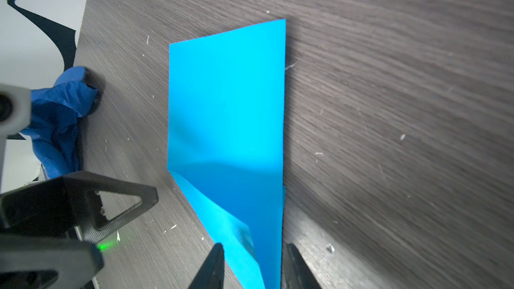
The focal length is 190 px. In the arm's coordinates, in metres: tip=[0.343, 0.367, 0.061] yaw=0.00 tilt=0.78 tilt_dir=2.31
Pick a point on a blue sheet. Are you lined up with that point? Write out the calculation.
Blue sheet: at (227, 105)
Going straight down, the gripper lands at: (287, 227)
Offset right in the image ~ -0.045 m
Offset up in the image ~ 0.083 m
Image right, in the arm's axes = (cos(yaw), sin(yaw)) = (cos(0.00), sin(0.00)) = (1.000, 0.000)
Image up, in the arm's axes = (-sin(yaw), cos(yaw)) = (0.000, 1.000)
Move = offset right * image right + offset up * image up = -0.045 * (1.000, 0.000) + 0.083 * (0.000, 1.000) = (-0.045, 0.083) m
Target = tip + move = (0.343, 0.367) + (-0.045, 0.083) = (0.298, 0.450) m
Distance to move = sqrt((-0.045)**2 + 0.083**2) = 0.094 m
Lined up (within 0.02 m)? 0.094 >= 0.02, so no
